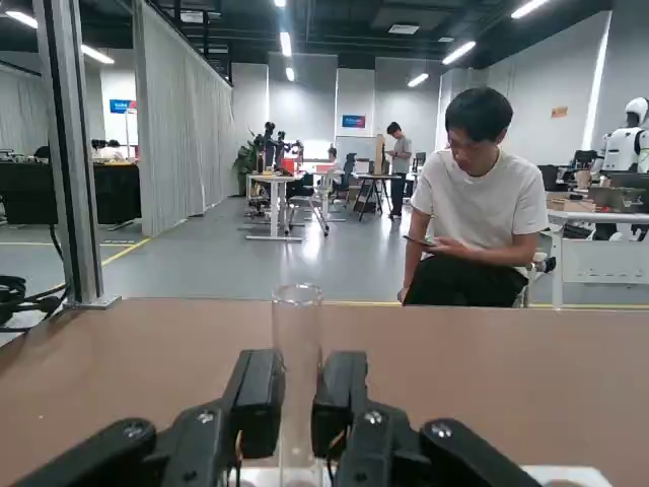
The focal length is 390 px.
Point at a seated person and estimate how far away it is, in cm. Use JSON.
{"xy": [477, 202], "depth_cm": 137.5}
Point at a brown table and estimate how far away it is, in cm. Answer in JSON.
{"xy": [123, 365], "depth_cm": 43.8}
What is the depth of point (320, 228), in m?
5.294
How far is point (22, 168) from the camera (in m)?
4.444
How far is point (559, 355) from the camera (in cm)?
49.5
